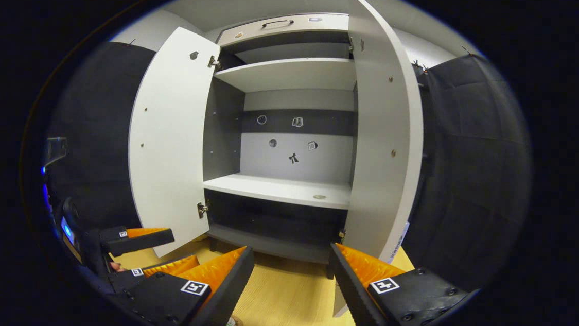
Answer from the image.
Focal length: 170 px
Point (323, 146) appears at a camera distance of 0.650 m.
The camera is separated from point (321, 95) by 0.633 m.
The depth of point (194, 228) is 0.451 m.
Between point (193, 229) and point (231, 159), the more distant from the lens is point (231, 159).
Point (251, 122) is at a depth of 0.720 m.
